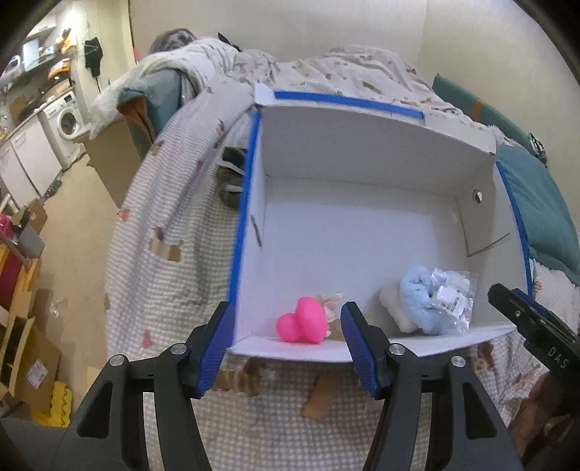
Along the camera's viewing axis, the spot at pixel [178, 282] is 26 centimetres out.
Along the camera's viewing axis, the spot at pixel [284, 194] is 30 centimetres out.
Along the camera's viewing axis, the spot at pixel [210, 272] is 28 centimetres out.
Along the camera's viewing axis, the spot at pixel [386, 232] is 28 centimetres out.
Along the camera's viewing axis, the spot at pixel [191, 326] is 23 centimetres out.
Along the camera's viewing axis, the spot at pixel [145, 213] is 29 centimetres out.
